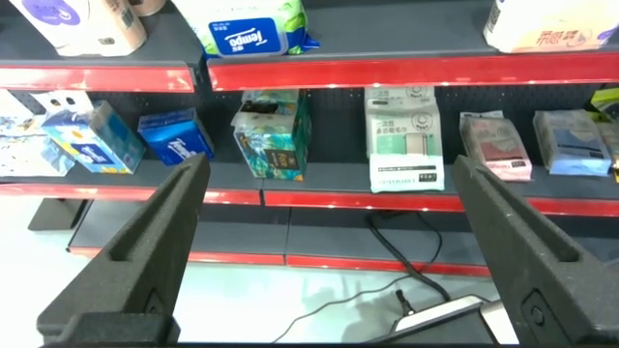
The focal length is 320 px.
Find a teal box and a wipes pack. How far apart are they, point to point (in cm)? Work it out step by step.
Teal box: at (93, 134), depth ≈ 72.0 cm
Wipes pack: at (244, 28), depth ≈ 43.3 cm
Gap in the image plane ≈ 41.7 cm
Depth gap = 72.0 - 43.3 = 28.7 cm
Distance = √(gap in the image plane² + depth gap²) = √(41.7² + 28.7²) = 50.6 cm
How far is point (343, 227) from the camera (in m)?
1.098
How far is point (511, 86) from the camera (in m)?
0.835
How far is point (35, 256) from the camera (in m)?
1.250
